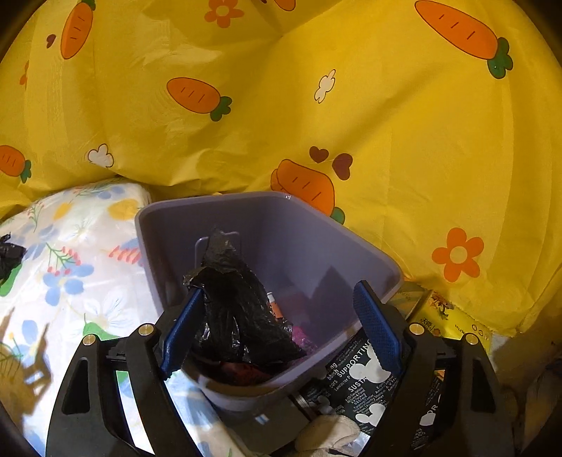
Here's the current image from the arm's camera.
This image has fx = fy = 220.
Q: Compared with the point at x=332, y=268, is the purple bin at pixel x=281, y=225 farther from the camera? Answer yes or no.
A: yes
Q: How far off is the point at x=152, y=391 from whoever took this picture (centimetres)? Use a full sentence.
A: The distance from the camera to the point at x=152, y=391 is 4.3 centimetres.
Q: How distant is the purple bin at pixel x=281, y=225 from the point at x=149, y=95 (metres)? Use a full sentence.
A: As the crow flies, the point at x=149, y=95 to the purple bin at pixel x=281, y=225 is 0.422 metres.
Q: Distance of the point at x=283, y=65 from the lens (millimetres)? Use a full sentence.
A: The camera sees the point at x=283, y=65 at a depth of 388 millimetres.
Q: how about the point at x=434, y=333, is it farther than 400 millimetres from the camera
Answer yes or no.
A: no
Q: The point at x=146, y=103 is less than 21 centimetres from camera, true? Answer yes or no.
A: no
